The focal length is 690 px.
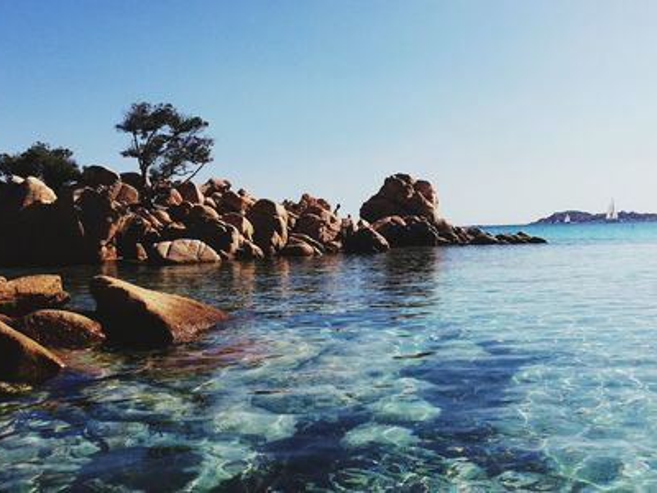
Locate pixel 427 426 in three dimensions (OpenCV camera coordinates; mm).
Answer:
(1161, 2099, 7987)

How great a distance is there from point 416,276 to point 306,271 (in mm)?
6397

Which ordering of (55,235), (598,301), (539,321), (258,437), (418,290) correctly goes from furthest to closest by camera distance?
(55,235), (418,290), (598,301), (539,321), (258,437)

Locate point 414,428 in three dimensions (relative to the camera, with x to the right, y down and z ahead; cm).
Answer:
(100, 210, 794)

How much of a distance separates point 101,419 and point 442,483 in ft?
14.9

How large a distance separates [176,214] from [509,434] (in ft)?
144

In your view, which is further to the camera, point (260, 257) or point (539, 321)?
point (260, 257)

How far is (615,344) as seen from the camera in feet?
42.0

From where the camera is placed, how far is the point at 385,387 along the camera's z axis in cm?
992

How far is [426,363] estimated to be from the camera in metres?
11.5

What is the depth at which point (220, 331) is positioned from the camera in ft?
50.3

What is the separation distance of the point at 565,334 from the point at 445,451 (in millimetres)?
7843

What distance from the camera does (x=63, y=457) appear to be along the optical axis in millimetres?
7371

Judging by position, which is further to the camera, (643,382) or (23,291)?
(23,291)

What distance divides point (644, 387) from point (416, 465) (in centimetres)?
456

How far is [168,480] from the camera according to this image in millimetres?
6593

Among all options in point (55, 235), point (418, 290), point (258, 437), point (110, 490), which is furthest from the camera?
point (55, 235)

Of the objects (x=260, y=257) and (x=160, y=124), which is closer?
(x=260, y=257)

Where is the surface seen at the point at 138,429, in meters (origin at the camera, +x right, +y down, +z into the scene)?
(-2.22, 2.15, 8.23)

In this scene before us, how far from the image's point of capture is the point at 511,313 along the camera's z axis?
1758cm

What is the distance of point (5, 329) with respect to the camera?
36.3 feet

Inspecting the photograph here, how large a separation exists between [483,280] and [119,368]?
1912 cm

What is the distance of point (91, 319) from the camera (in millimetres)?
14447
